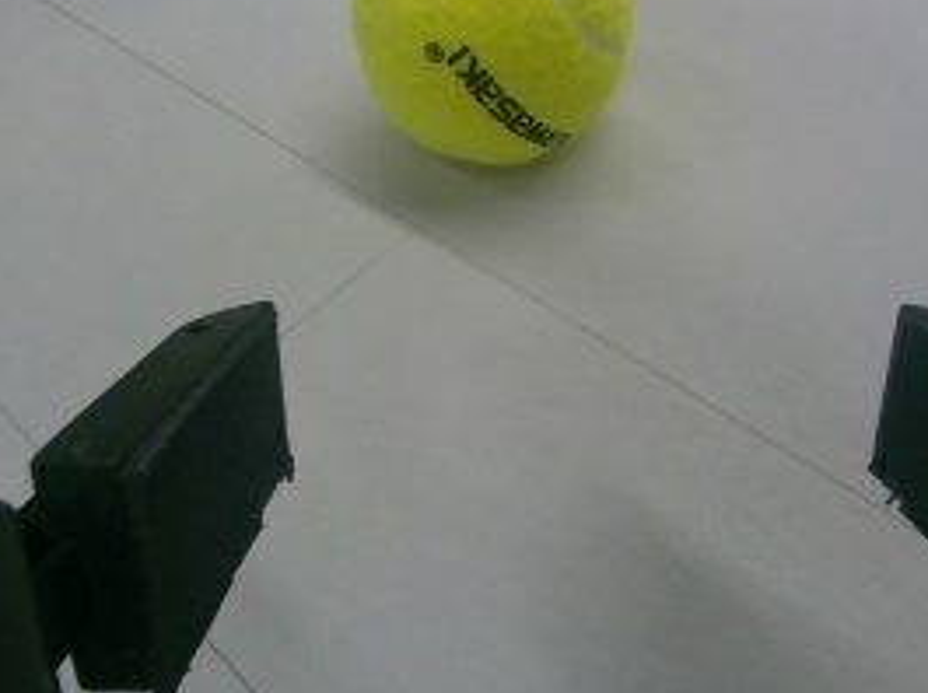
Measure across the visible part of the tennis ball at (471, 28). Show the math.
Real size ≈ 6.1 cm
Endpoints: (355, 28), (632, 28)
Size in pixels = 632 − 355 = 277 px
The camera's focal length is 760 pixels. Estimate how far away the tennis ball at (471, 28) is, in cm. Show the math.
Distance from the camera = focal length × real size ÷ size in pixels = 760 × 6.1 ÷ 277 = 16.7 cm
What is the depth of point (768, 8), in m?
0.246
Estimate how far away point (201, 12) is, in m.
0.256
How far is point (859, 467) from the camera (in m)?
0.145
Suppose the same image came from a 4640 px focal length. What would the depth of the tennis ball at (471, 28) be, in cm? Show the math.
Distance from the camera = focal length × real size ÷ size in pixels = 4640 × 6.1 ÷ 277 = 102.2 cm
